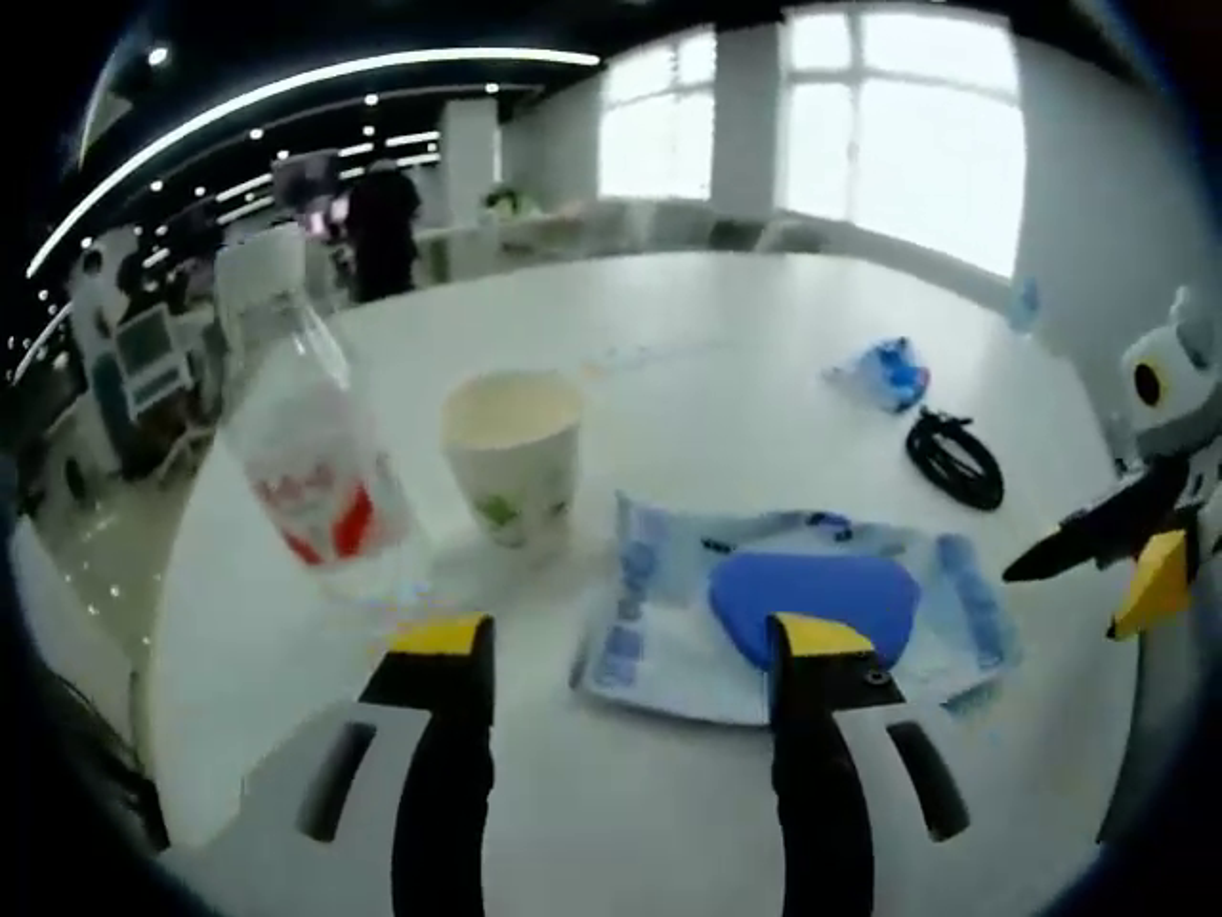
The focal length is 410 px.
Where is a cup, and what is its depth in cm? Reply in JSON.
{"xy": [510, 421], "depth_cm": 17.4}
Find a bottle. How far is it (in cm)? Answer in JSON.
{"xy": [298, 419], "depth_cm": 9.3}
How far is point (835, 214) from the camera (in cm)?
209.3
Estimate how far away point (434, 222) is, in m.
4.470
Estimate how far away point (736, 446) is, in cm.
28.6
